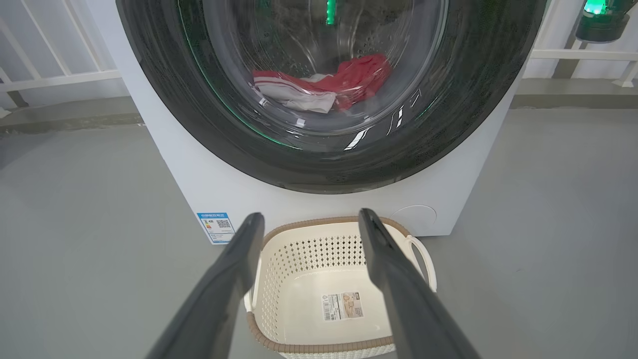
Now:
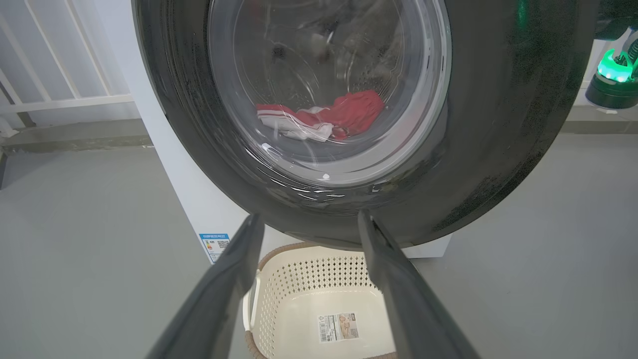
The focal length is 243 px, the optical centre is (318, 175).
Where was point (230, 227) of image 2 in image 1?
[229, 206]
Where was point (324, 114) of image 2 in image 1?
[326, 82]
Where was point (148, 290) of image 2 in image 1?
[149, 270]
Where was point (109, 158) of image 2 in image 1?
[104, 137]
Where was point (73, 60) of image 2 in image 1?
[59, 33]
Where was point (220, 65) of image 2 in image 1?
[210, 25]
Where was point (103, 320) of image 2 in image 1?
[104, 301]
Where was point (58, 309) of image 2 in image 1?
[58, 291]
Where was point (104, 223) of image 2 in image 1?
[101, 203]
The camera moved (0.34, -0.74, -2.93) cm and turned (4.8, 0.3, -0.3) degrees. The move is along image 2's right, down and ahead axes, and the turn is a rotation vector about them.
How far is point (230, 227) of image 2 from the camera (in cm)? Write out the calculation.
In image 1: (229, 206)
Lens distortion: small
Corrected for the turn = (229, 206) rotated by (-4.8, -0.3, 0.3) degrees = (226, 227)
Parallax in x = 226 - 230 = -4 px, too small to triangulate
Depth by eye ~ 50.8 cm
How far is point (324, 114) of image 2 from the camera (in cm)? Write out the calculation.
In image 1: (326, 82)
Lens distortion: small
Corrected for the turn = (326, 82) rotated by (-4.8, -0.3, 0.3) degrees = (325, 105)
Parallax in y = 105 - 114 = -9 px, too small to triangulate
Depth by eye ~ 45.8 cm
